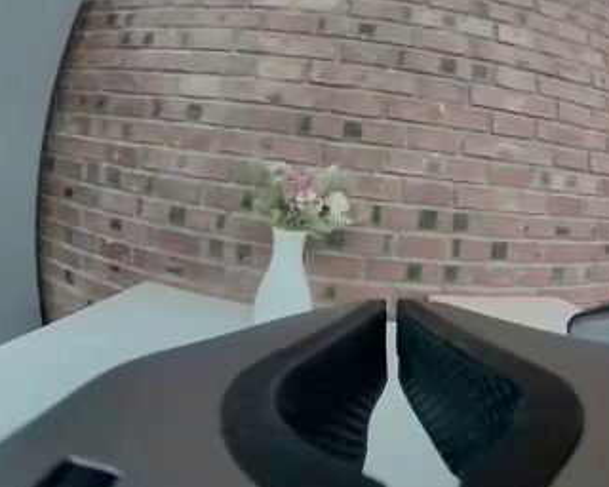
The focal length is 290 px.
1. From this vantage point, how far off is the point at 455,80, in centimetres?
50.4cm
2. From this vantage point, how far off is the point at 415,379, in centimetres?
9.9cm
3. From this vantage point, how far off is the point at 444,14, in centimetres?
46.9cm
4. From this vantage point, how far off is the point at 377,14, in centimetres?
50.2cm
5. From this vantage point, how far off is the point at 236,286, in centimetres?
69.4cm
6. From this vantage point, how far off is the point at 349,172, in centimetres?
59.4cm
